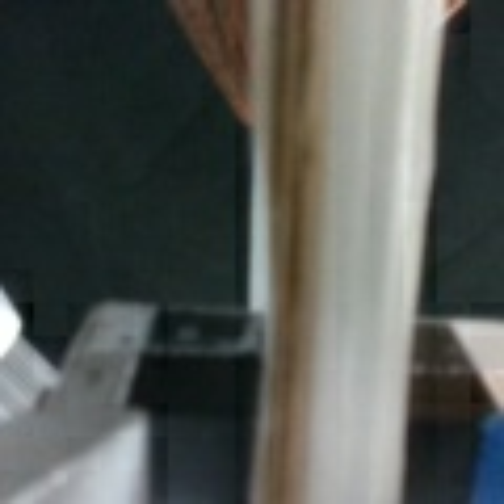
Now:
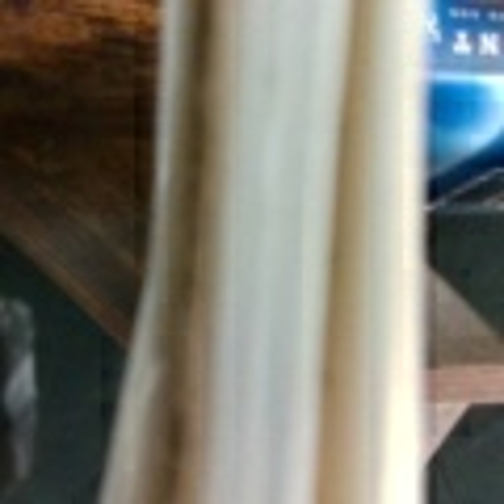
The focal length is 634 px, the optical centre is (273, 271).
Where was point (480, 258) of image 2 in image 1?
out of view
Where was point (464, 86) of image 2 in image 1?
out of view
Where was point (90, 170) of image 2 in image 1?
out of view
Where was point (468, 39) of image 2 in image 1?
out of view
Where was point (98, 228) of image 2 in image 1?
out of view
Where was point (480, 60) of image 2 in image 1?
out of view
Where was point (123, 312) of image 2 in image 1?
out of view
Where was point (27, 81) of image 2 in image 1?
out of view
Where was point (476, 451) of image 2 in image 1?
out of view
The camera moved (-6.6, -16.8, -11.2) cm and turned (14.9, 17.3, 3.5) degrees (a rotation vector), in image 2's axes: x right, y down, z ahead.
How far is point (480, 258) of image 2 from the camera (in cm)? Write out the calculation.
Same point in image 1: out of view, so can't triangulate
Depth by eye ≈ 55.9 cm
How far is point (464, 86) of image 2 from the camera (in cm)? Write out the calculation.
Same point in image 1: out of view, so can't triangulate
Depth by eye ≈ 23.4 cm
